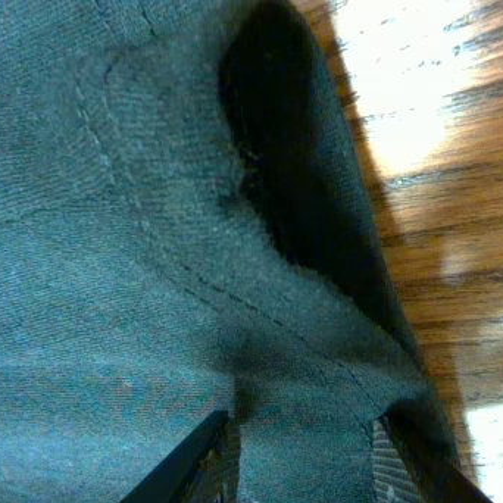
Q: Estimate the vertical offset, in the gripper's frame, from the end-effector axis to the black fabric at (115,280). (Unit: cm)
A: You'd move 3.0 cm up.
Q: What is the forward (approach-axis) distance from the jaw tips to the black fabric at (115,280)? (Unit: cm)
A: 0.9 cm from the fingertips.
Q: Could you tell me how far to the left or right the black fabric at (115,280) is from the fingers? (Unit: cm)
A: Just about 3.6 cm left.
